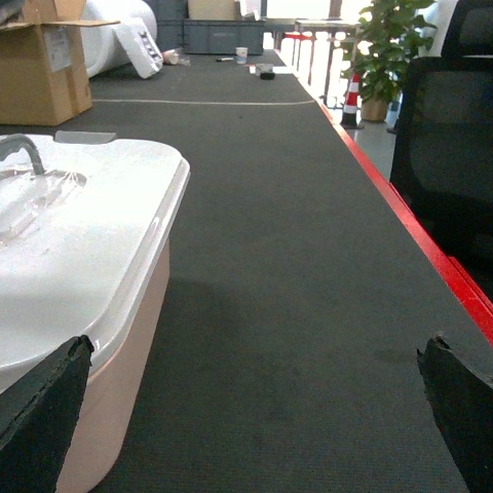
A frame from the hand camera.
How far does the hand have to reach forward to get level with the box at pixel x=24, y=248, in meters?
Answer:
About 0.15 m.
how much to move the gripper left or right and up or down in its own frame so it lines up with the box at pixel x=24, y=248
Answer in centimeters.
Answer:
14 cm left, then 6 cm down.
